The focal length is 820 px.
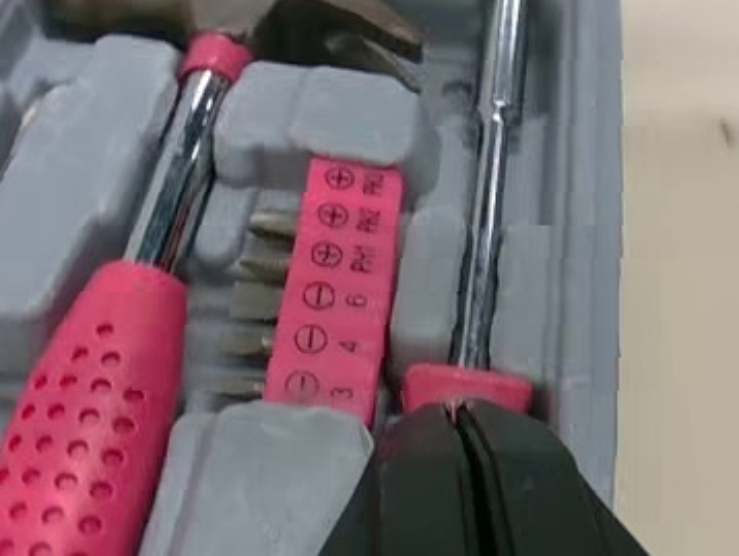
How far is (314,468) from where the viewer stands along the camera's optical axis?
11.1cm

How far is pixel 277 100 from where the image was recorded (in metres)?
0.153

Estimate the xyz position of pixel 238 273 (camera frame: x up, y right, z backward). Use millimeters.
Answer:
(1, -22, -141)

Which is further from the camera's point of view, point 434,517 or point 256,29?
point 256,29

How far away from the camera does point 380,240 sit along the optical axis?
0.135m

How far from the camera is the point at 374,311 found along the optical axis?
0.419ft

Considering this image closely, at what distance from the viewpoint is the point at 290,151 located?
146 mm

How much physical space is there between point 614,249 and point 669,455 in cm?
3.5

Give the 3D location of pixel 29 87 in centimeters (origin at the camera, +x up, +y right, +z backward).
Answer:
(3.6, -6.4, -15.9)

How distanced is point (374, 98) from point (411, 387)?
0.185 ft

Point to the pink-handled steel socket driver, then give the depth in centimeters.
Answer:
(484, 172), 15.1 centimeters

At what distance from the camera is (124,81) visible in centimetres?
15.4

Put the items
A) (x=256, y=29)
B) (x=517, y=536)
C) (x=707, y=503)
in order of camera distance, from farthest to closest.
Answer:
(x=256, y=29)
(x=707, y=503)
(x=517, y=536)

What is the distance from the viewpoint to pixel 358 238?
0.443 feet

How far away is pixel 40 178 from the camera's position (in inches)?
5.46

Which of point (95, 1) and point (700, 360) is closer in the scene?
point (700, 360)

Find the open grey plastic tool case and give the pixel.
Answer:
[572, 278]

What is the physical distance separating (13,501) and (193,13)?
0.332ft

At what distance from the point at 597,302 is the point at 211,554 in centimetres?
6.9
